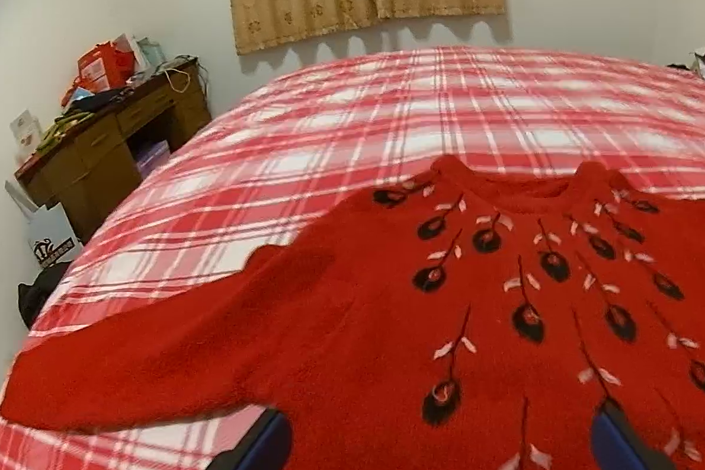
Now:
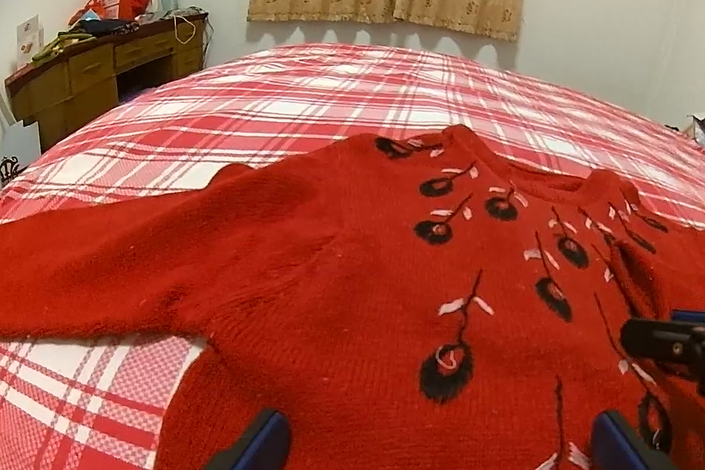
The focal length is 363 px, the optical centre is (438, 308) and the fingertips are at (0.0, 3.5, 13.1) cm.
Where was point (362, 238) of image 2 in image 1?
[373, 297]
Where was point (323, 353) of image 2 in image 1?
[351, 405]
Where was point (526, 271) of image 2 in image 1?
[505, 303]
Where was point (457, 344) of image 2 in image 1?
[448, 380]
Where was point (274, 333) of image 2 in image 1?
[318, 394]
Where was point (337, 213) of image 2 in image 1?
[352, 277]
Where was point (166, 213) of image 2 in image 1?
[219, 302]
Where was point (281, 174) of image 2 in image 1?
[301, 249]
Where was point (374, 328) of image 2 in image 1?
[386, 377]
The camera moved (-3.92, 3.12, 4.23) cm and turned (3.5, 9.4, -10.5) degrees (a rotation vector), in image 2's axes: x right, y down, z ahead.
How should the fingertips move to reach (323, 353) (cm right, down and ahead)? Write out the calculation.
Same point in image 1: (351, 405)
Lens distortion: small
Without the rotation = (351, 405) rotated by (-3.5, -9.4, 10.5) degrees = (263, 411)
Disparity in x = 263 - 323 = -60 px
Pixels from centre = 263 - 438 = -175 px
Depth = (focal length × move right - pixels from centre × move ahead) / disparity = (363 × (-3.92) - (-175) × 4.23) / (-60) = (-1422.96 - (-740.25)) / (-60) = -682.71 / (-60) = 11.4 cm
Right of the camera ≈ -3.7 cm
Down from the camera ≈ 1.5 cm
Offset = (right, down, depth) - fingertips = (-3.7, 1.5, 11.4) - (0.0, 3.5, 13.1) = (-3.7, -2.0, -1.7) cm
Would the fingertips close on that exact spot? no
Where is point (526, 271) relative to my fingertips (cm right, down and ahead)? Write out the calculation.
Same point in image 1: (505, 303)
Lens distortion: small
Without the rotation = (505, 303) rotated by (-3.5, -9.4, 10.5) degrees = (443, 332)
Disparity in x = 443 - 526 = -83 px
Pixels from centre = 443 - 438 = 5 px
Depth = (focal length × move right - pixels from centre × move ahead) / disparity = (363 × (-3.92) - 5 × 4.23) / (-83) = (-1422.96 - 21.15) / (-83) = -1444.11 / (-83) = 17.4 cm
Right of the camera = (x - centre x) × depth / focal length = (526 - 438) × 17.4 / 363 = 4.2 cm
Down from the camera = (y - centre y) × depth / focal length = (271 - 308) × 17.4 / 363 = -1.8 cm
Offset = (right, down, depth) - fingertips = (4.2, -1.8, 17.4) - (0.0, 3.5, 13.1) = (4.2, -5.3, 4.3) cm
Would the fingertips close on that exact spot? no
